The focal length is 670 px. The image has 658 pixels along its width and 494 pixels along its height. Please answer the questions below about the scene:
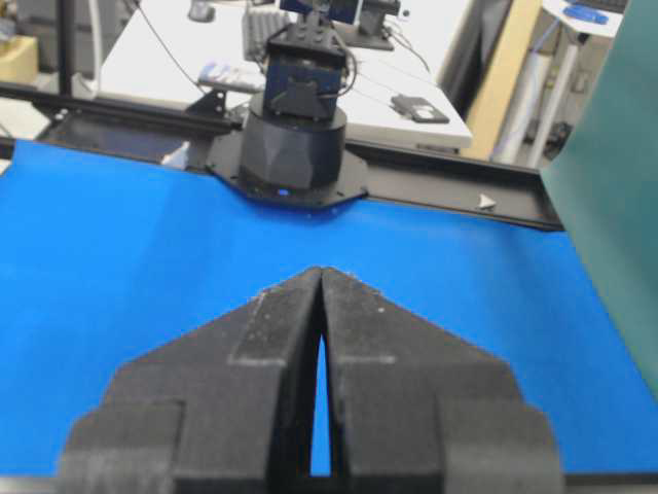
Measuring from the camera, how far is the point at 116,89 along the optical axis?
1.030 meters

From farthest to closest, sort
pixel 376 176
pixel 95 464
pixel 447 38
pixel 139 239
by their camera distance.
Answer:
pixel 447 38
pixel 376 176
pixel 139 239
pixel 95 464

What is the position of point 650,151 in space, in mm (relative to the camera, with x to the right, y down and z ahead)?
(346, -111, 710)

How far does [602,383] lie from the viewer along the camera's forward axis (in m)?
0.625

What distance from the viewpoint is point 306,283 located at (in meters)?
0.141

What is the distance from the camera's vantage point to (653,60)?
728 mm

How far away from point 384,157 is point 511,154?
1.566 meters

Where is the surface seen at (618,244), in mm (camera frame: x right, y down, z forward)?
(325, -12, 739)

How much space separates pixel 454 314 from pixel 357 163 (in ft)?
0.908

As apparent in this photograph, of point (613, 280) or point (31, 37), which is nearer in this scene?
point (613, 280)

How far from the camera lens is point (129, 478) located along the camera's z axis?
78 mm

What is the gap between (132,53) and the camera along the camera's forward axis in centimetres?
117.7

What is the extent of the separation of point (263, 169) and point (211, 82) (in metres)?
0.383

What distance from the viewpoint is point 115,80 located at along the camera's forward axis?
1057 mm

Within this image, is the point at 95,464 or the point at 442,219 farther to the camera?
the point at 442,219

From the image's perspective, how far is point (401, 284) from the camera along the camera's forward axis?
69.4 cm

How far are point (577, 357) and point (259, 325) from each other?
1.983ft

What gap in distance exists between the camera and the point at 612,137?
79.8 centimetres

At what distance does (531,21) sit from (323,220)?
1608 millimetres

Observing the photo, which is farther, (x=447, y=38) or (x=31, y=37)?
(x=31, y=37)

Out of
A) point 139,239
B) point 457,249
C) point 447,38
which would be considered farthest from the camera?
point 447,38

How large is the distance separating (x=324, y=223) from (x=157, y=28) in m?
0.771

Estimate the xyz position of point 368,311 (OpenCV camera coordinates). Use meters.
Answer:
(0.008, 0.010, 0.117)
